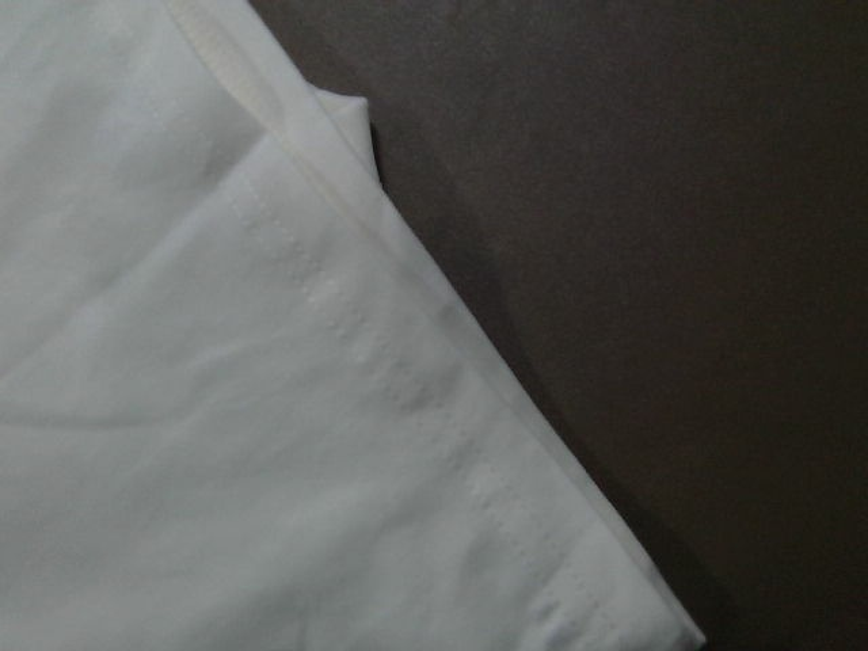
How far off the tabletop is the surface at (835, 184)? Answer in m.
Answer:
About 0.000 meters
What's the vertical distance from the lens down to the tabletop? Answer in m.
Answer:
About 0.156 meters
